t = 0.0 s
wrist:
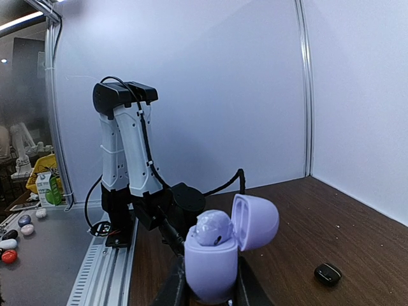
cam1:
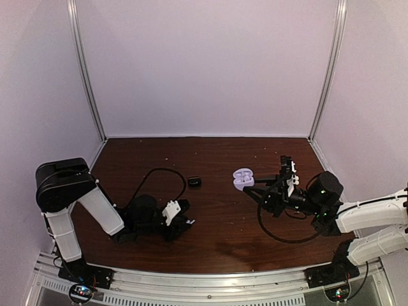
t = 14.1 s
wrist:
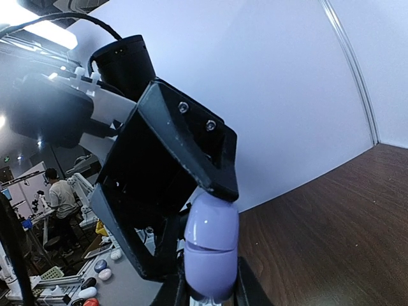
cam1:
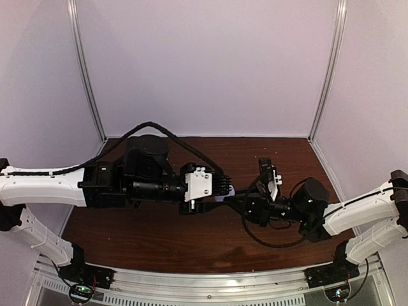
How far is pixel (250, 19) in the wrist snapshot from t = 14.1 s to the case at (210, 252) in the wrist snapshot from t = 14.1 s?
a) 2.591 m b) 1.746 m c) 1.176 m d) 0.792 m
d) 0.792 m
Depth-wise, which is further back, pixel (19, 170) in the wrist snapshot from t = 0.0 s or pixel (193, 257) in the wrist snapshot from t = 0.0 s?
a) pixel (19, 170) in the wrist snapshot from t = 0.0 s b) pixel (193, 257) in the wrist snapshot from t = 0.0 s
a) pixel (19, 170) in the wrist snapshot from t = 0.0 s
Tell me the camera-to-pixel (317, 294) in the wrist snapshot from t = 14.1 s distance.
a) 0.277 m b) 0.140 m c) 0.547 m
a) 0.277 m
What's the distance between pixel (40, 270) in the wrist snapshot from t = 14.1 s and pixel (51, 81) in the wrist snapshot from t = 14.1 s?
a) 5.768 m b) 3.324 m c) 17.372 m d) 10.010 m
b) 3.324 m
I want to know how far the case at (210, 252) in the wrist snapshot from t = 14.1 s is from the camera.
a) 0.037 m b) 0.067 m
b) 0.067 m
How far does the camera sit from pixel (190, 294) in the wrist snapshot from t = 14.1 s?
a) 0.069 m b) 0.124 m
a) 0.069 m
